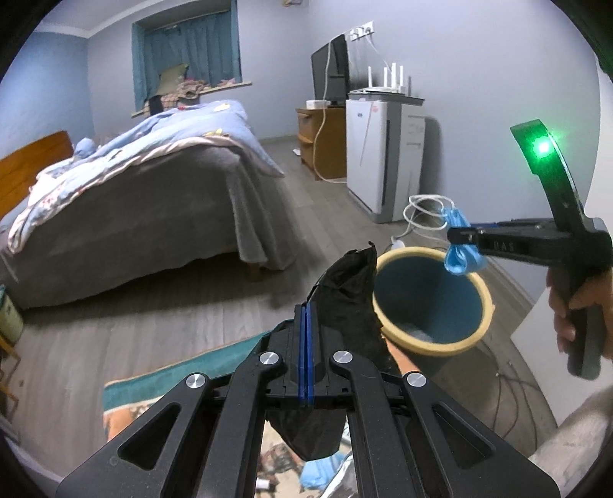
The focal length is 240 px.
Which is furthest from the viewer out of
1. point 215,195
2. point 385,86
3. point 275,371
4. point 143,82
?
point 143,82

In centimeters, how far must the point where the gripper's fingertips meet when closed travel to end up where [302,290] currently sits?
64.1

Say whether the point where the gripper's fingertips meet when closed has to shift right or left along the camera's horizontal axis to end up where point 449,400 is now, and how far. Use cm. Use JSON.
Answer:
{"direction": "right", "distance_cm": 4.5}

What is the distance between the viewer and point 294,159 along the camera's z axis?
2.08 m

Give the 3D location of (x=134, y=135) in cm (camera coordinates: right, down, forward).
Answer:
(-123.5, -84.2, 119.8)

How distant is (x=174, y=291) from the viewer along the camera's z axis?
77.8 cm

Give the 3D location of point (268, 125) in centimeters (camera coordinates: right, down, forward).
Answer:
(-49.8, -165.4, 270.1)

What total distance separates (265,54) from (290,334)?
10.556ft

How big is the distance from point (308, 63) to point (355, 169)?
2275 mm

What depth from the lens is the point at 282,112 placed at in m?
2.63

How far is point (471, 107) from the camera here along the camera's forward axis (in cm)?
59.3

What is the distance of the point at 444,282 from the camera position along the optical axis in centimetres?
47.0

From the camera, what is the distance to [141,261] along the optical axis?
646 millimetres

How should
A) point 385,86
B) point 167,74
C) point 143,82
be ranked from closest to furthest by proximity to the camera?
point 385,86 → point 143,82 → point 167,74

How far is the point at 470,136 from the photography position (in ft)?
2.15

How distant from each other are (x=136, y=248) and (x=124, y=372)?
40.7 centimetres

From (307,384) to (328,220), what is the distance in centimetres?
107.4

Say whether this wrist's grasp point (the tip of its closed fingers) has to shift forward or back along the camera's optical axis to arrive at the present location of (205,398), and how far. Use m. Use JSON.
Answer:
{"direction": "back", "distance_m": 0.070}

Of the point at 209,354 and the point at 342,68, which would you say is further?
the point at 342,68

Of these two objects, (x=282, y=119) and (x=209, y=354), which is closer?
(x=209, y=354)

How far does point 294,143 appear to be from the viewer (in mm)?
2646

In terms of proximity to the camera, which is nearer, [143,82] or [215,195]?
[215,195]

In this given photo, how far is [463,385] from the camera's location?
17.19 inches

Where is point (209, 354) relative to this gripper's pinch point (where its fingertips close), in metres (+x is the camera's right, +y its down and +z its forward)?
(-0.157, 0.128, 0.203)

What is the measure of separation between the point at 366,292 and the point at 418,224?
40.87 inches

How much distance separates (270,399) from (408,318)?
0.59m

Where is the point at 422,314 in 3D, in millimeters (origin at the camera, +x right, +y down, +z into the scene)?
(300, 159, 546)
